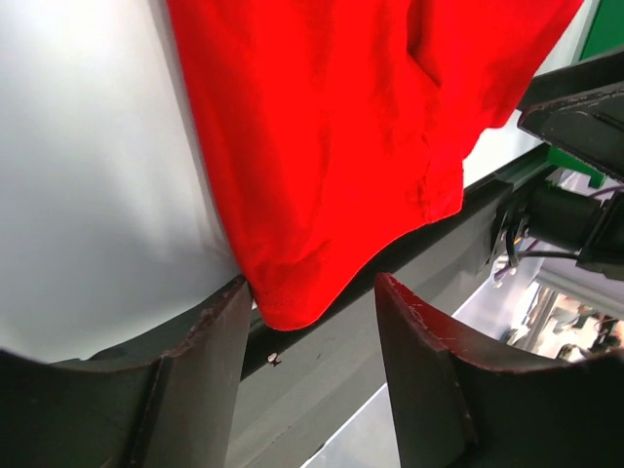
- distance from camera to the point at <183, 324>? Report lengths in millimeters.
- Roughly 97 millimeters from the viewpoint.
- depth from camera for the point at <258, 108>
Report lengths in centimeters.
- Around 10.7 centimeters.
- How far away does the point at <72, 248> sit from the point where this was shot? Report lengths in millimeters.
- Maybe 99 millimeters.
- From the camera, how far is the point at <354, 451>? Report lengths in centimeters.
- The point at <354, 451> sits about 33.8 centimeters away.
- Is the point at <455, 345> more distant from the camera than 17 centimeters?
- no
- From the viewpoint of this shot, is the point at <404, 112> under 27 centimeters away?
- yes
